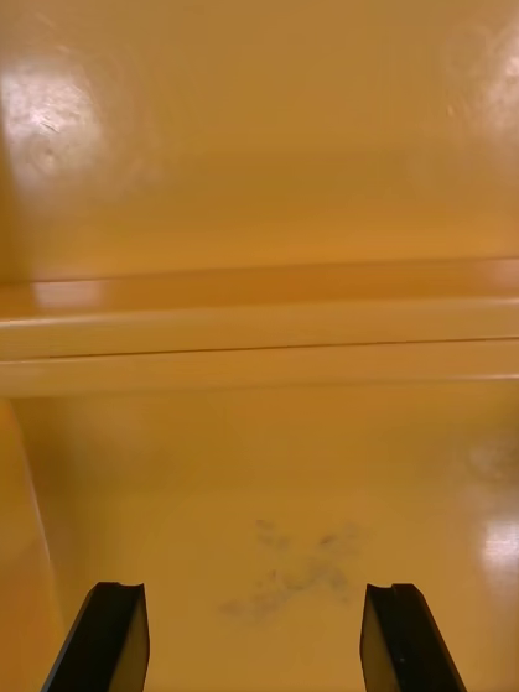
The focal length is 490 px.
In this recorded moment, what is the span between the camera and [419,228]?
0.719 ft

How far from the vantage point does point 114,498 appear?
10.43 inches

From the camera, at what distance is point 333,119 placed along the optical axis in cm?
20.8

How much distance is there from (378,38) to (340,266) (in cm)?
9.2

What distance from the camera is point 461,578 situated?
0.882ft

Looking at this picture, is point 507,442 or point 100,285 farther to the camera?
point 507,442

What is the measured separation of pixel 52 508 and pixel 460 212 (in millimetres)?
258

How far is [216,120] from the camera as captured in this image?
210mm

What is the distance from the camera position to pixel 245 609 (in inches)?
11.07

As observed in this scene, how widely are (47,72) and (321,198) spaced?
12.8 centimetres

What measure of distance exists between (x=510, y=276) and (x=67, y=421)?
220 mm

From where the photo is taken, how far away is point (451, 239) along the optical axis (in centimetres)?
22.0

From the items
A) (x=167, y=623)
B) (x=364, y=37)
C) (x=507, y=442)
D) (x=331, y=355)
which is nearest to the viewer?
(x=331, y=355)

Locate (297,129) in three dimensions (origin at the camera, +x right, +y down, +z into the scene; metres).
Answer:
(0.016, -0.092, 0.210)

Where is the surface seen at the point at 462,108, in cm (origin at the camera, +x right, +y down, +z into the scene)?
(8.5, -9.9, 20.5)

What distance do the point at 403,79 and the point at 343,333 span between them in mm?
115

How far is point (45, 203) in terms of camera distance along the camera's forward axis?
0.223 meters

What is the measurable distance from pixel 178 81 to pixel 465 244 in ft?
0.468

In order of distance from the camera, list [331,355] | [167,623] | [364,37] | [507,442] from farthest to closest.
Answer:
1. [167,623]
2. [507,442]
3. [364,37]
4. [331,355]

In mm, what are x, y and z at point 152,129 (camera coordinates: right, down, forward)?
(-46, -93, 212)

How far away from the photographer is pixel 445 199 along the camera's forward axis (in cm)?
21.5

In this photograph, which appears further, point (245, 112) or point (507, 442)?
point (507, 442)
